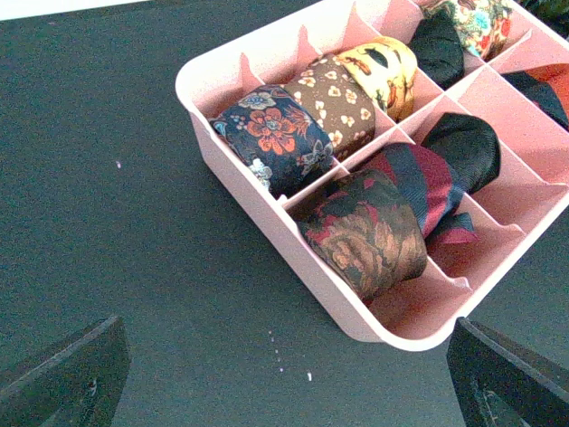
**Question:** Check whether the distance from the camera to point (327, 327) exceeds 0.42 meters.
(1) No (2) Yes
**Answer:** 1

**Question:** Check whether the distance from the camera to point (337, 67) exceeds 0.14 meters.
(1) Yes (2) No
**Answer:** 1

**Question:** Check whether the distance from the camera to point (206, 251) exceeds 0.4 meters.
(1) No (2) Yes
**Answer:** 1

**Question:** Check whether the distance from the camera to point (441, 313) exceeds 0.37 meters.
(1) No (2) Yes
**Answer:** 1

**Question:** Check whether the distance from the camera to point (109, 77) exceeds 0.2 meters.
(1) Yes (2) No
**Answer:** 1

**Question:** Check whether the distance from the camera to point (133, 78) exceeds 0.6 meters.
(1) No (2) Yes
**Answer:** 1

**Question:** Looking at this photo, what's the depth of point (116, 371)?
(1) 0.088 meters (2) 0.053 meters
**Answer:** 1

